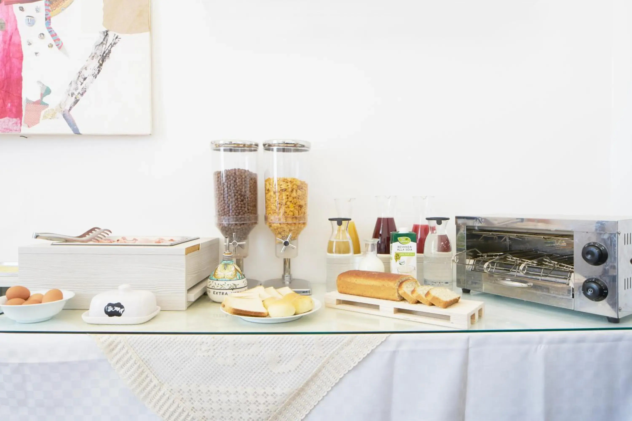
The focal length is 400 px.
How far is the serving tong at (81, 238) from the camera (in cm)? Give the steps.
Opposite edges: (33, 238), (111, 231)
Actual size ≈ 23.5 cm
Apparent size = √((111 − 33)² + (238 − 231)²) = 78 px
Distance = focal length × actual size / apparent size = 400 × 23.5 / 78 = 120.5 cm
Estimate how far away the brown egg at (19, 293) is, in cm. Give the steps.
Opposite edges: (5, 293), (30, 293)
Actual size ≈ 6.2 cm
Apparent size = 30 − 5 = 25 px
Distance = focal length × actual size / apparent size = 400 × 6.2 / 25 = 99.2 cm
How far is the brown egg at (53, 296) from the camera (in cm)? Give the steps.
Opposite edges: (41, 298), (63, 295)
Actual size ≈ 5.3 cm
Apparent size = √((63 − 41)² + (298 − 295)²) = 22 px
Distance = focal length × actual size / apparent size = 400 × 5.3 / 22 = 96.4 cm
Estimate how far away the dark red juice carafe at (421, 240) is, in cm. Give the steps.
Opposite edges: (420, 224), (422, 253)
Actual size ≈ 9.9 cm
Apparent size = √((422 − 420)² + (253 − 224)²) = 29 px
Distance = focal length × actual size / apparent size = 400 × 9.9 / 29 = 136.6 cm
